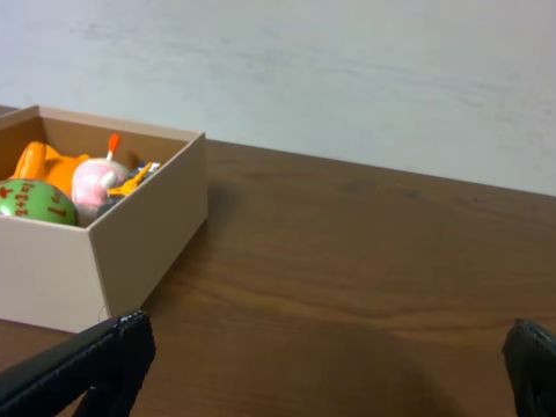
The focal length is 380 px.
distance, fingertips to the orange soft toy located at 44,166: 38.4 cm
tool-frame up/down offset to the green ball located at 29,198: 3.4 cm down
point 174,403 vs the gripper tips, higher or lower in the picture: lower
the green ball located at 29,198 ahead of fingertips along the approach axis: 17.1 cm
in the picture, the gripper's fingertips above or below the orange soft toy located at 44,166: below
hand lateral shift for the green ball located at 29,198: 21.3 cm left
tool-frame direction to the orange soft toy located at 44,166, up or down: down
